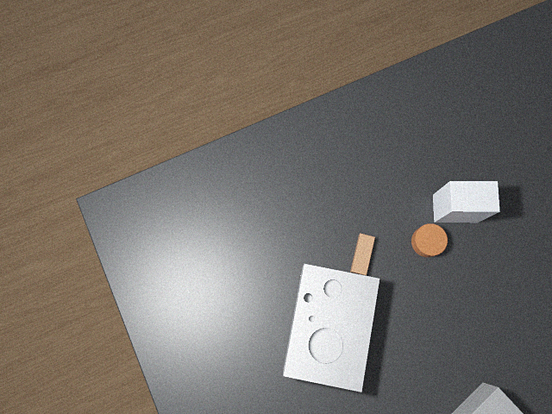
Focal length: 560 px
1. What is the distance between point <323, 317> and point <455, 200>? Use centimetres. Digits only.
23
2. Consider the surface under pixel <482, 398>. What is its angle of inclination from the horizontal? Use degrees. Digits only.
89
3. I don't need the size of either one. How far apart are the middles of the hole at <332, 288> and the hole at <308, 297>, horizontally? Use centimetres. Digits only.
4
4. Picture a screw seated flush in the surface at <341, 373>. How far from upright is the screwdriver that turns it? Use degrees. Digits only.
0
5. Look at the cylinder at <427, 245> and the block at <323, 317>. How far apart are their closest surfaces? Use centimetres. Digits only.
8
